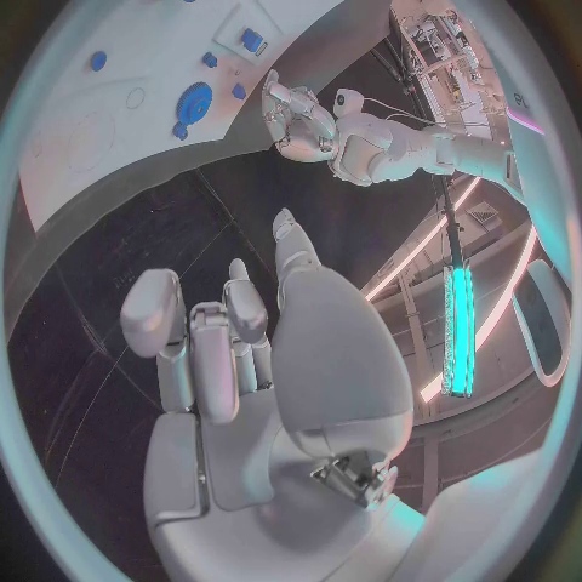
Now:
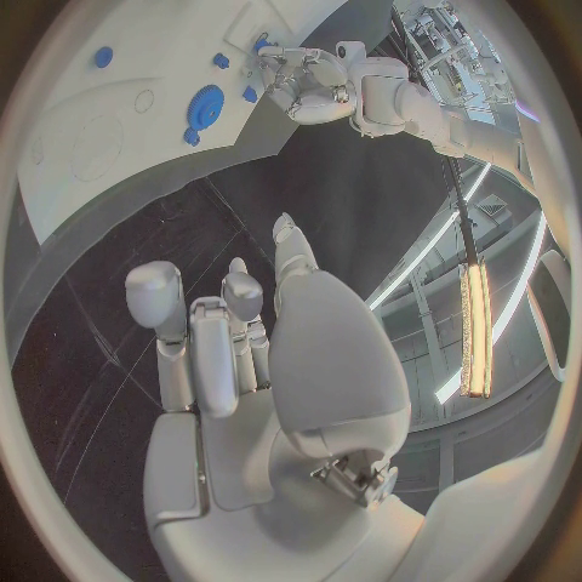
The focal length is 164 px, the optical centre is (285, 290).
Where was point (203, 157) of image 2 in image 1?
[191, 150]
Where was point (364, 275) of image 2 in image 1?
[353, 273]
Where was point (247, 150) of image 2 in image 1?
[235, 145]
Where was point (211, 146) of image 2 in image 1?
[199, 140]
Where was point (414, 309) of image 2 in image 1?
[401, 309]
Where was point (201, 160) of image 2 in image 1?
[190, 153]
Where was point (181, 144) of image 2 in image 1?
[170, 138]
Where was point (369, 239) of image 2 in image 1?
[357, 237]
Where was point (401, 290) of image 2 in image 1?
[389, 290]
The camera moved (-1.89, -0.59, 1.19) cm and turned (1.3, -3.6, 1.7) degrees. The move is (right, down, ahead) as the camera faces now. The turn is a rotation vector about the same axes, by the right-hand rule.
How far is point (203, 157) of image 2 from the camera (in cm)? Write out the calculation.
Same point in image 1: (191, 150)
Lens distortion: too large to triangulate
Depth by eye ≈ 26.9 cm
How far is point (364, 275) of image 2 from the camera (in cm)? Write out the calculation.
Same point in image 1: (353, 273)
Lens distortion: small
With the camera's turn undone = (353, 273) rotated by (-1.3, 3.6, -1.7) degrees = (365, 274)
Shift in x = 365 - 364 = 1 px, too small to triangulate
Depth by eye ≈ 119.6 cm
